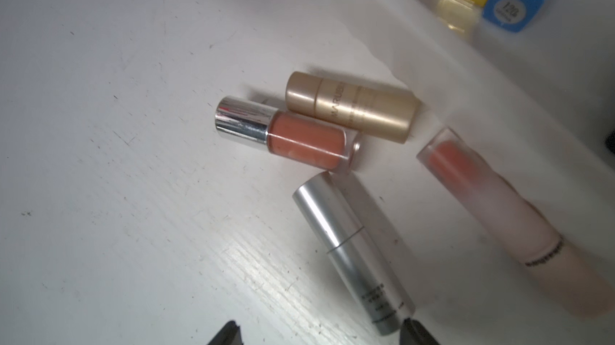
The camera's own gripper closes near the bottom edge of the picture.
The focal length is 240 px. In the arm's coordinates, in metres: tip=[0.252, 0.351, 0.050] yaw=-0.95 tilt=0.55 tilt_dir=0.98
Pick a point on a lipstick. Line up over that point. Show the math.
Lipstick: at (505, 213)
Going straight down, the gripper lands at: (335, 298)
Error right in the image ~ 0.078 m
Error up in the image ~ 0.044 m
Image right, in the arm's axes = (cos(yaw), sin(yaw)) = (cos(-0.95), sin(-0.95)) = (0.582, -0.813)
Image up, in the arm's axes = (-sin(yaw), cos(yaw)) = (0.813, 0.582)
Move = error right * image right + error up * image up = 0.078 * (0.582, -0.813) + 0.044 * (0.813, 0.582) = (0.081, -0.038) m
New position = tip + move = (0.252, 0.351) + (0.081, -0.038) = (0.333, 0.313) m
Distance to move = sqrt(0.081**2 + (-0.038)**2) = 0.089 m
Lined up before the move (within 0.02 m)? 0.089 >= 0.02, so no
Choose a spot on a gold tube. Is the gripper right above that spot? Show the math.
Gold tube: at (375, 111)
Going straight down, the gripper lands at: (335, 298)
Error right in the image ~ 0.021 m
Error up in the image ~ 0.088 m
Image right, in the arm's axes = (cos(yaw), sin(yaw)) = (cos(-0.95), sin(-0.95)) = (0.582, -0.813)
Image up, in the arm's axes = (-sin(yaw), cos(yaw)) = (0.813, 0.582)
Move = error right * image right + error up * image up = 0.021 * (0.582, -0.813) + 0.088 * (0.813, 0.582) = (0.084, 0.034) m
New position = tip + move = (0.252, 0.351) + (0.084, 0.034) = (0.336, 0.385) m
Distance to move = sqrt(0.084**2 + 0.034**2) = 0.091 m
Lined up (within 0.02 m)? 0.091 >= 0.02, so no
